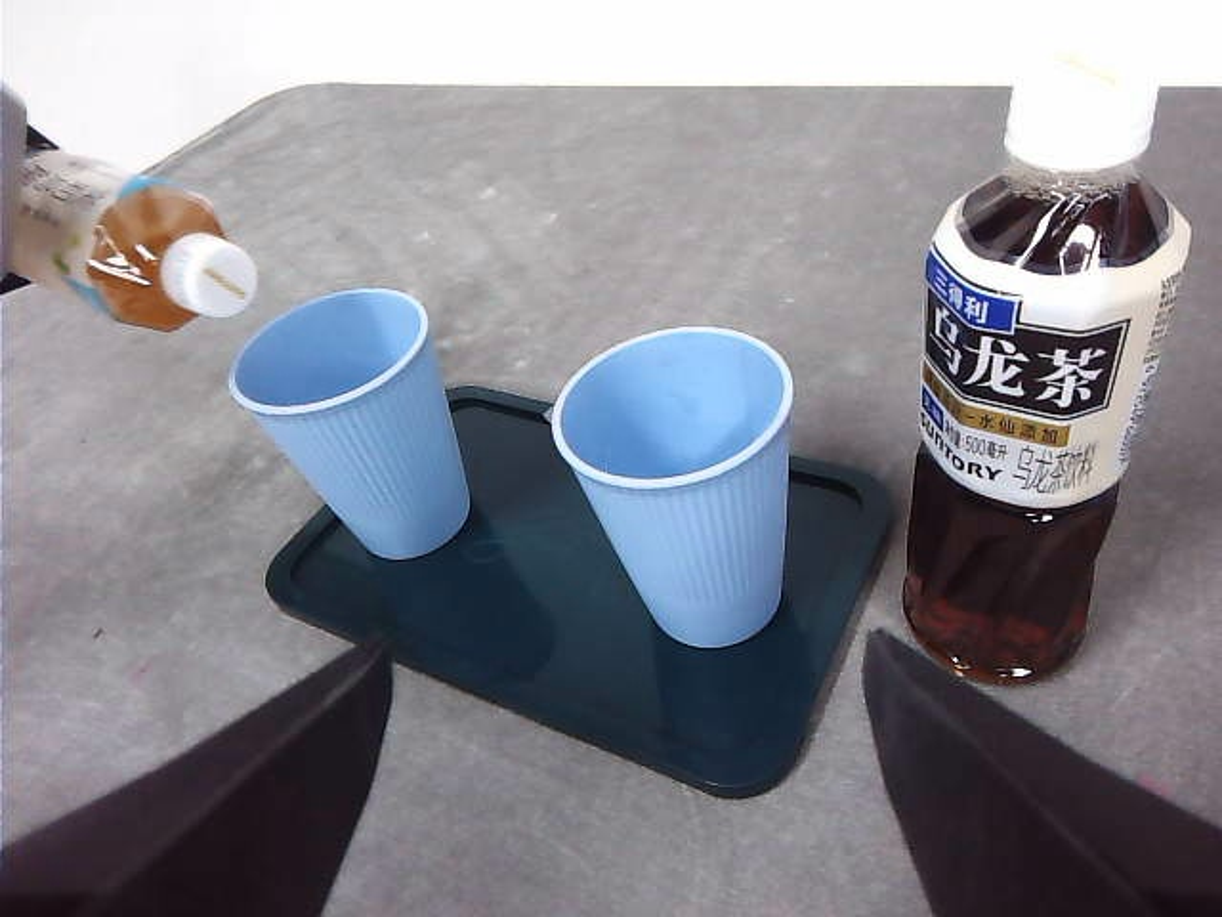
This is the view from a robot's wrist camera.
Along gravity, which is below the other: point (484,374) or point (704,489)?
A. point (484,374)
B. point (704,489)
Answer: A.
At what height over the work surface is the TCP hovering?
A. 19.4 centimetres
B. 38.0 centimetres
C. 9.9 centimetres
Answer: A.
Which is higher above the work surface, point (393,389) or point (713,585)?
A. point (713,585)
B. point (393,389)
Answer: B.
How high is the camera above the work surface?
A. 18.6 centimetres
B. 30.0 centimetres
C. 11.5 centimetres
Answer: B.
